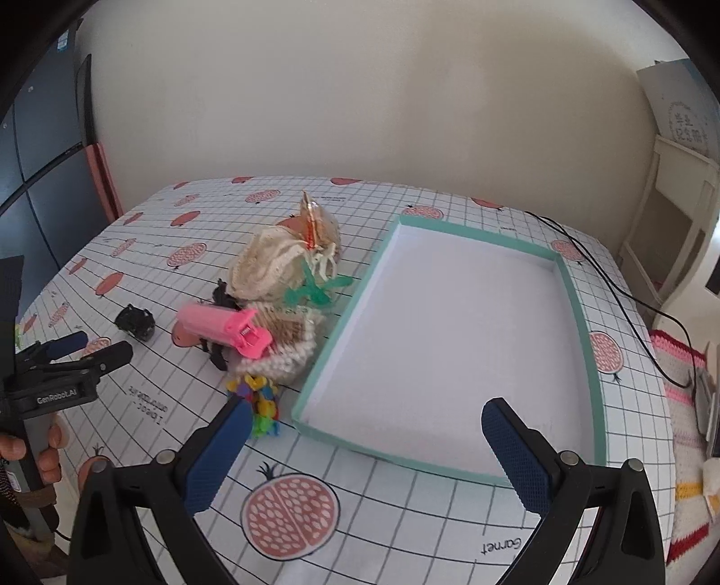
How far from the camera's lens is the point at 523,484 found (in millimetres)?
66

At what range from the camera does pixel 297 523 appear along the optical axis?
13.7cm

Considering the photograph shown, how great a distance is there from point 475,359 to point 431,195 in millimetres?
360

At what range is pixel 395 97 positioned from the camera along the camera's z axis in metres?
0.419

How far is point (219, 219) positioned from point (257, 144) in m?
0.311

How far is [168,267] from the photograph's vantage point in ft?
1.107

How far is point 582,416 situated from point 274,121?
30.69 inches

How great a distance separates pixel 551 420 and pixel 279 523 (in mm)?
215

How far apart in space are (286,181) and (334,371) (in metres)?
0.497

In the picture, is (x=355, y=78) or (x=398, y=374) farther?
(x=355, y=78)

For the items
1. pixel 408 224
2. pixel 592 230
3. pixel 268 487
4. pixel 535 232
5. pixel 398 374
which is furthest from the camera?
pixel 592 230

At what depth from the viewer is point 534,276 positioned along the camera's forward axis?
29.8 cm

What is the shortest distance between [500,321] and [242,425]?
24.0 cm

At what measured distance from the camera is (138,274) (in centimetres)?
33.3

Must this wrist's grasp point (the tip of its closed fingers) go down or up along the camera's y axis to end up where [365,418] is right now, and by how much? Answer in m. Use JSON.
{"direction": "down", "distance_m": 0.036}

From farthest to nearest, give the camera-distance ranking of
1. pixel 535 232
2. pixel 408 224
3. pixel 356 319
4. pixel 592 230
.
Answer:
pixel 592 230
pixel 535 232
pixel 408 224
pixel 356 319

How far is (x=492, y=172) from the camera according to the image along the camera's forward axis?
459 mm

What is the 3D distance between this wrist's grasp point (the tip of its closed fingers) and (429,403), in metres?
0.086

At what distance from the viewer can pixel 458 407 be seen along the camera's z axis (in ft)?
0.631

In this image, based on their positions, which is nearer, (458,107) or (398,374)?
(398,374)

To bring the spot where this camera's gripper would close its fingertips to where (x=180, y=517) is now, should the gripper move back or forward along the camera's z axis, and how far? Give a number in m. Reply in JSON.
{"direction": "back", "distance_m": 0.090}

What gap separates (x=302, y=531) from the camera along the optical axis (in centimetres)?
13.3

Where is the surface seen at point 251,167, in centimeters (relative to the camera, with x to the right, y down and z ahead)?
(-31.1, -41.1, 63.5)

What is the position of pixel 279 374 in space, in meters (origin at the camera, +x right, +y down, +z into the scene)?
(-0.061, 0.041, 0.190)

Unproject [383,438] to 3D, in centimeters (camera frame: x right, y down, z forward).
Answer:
(1.3, 8.4, 17.9)

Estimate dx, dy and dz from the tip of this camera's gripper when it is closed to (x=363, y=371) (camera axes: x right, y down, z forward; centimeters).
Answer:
(-0.2, 0.6, 8.8)

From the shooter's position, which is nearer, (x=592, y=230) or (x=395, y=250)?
(x=395, y=250)
